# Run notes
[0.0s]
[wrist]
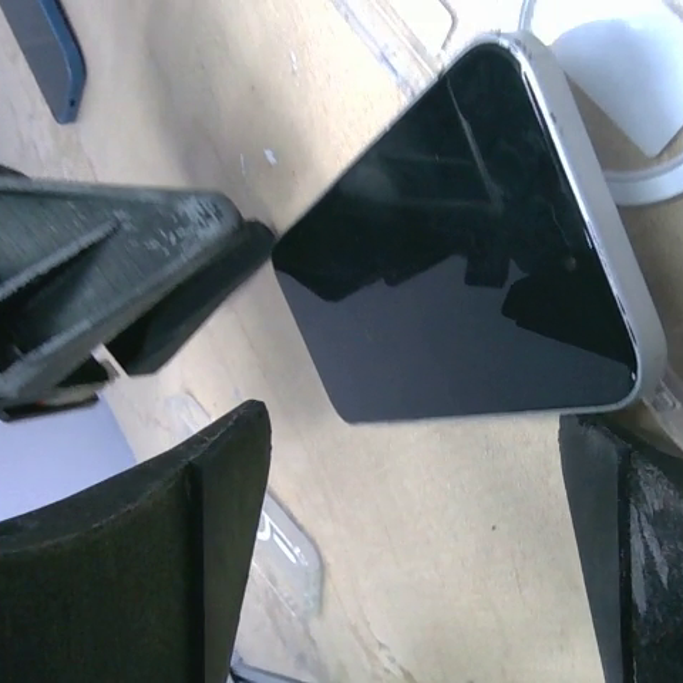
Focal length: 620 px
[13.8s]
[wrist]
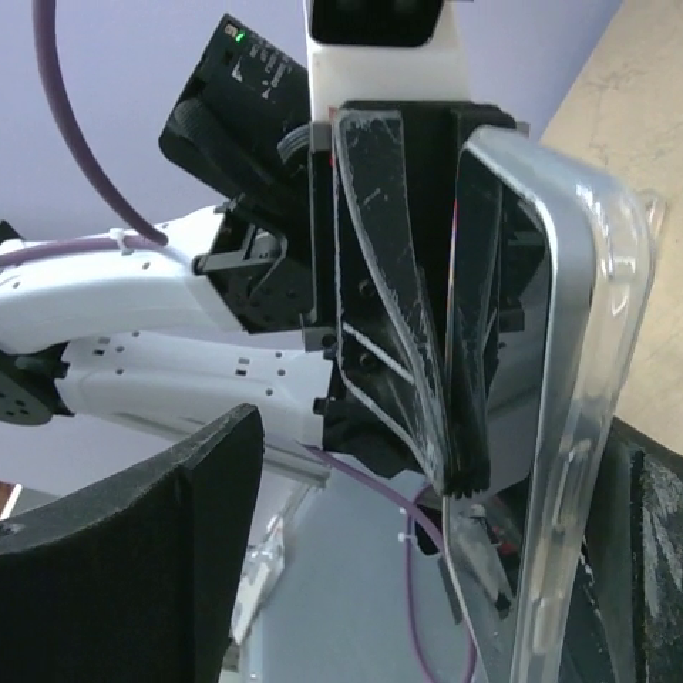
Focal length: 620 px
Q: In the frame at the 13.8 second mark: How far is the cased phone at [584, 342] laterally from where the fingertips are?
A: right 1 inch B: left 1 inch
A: A
